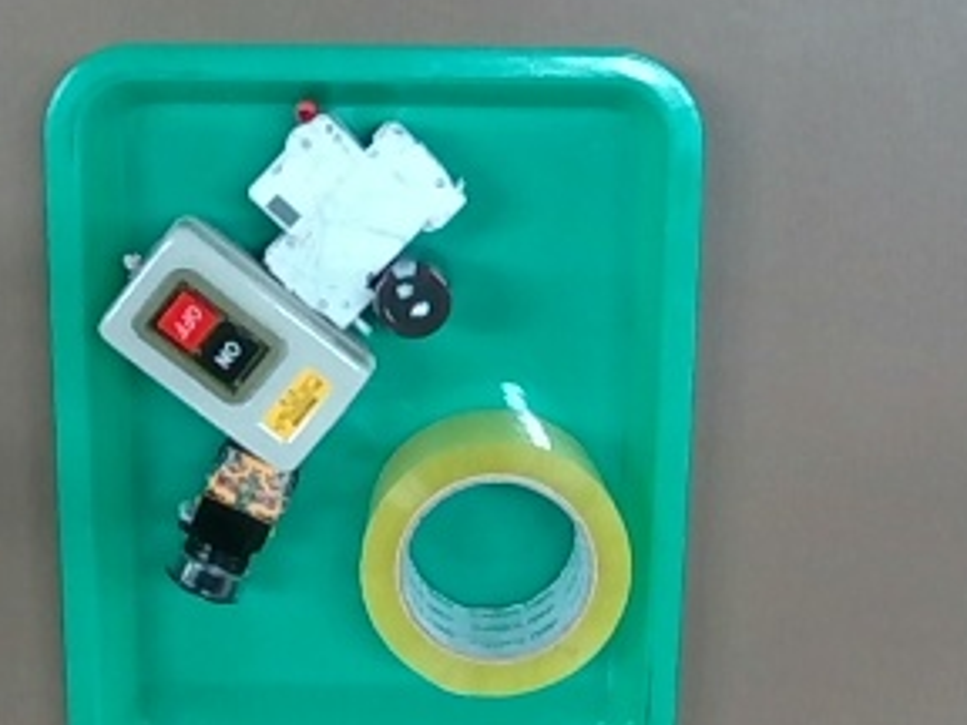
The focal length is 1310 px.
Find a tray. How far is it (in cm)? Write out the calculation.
Pixel: (270, 699)
Opposite edges: (58, 427), (689, 427)
Span in the image = 689 - 58 = 631 px
True span ≈ 26.2 cm
Depth = focal length × true span / span in the image = 1310 × 26.2 / 631 = 54.4 cm
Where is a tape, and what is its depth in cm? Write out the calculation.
Pixel: (501, 649)
Opposite edges: (496, 411), (496, 696)
Span in the image = 696 - 411 = 285 px
True span ≈ 11.9 cm
Depth = focal length × true span / span in the image = 1310 × 11.9 / 285 = 54.7 cm
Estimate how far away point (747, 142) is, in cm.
54.8
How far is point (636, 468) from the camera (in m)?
0.56
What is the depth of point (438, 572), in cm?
58.2
